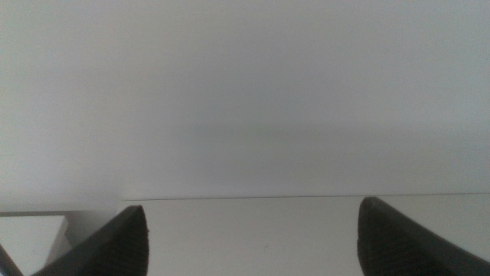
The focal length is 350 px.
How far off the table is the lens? 58.4 centimeters
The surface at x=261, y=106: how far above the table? 21.6 centimeters
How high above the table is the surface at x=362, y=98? 22.5 centimeters
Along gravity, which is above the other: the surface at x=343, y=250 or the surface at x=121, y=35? The surface at x=121, y=35
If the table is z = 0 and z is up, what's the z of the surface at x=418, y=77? 25.8 centimeters
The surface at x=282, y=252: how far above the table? 0.0 centimeters
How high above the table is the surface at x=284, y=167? 8.0 centimeters
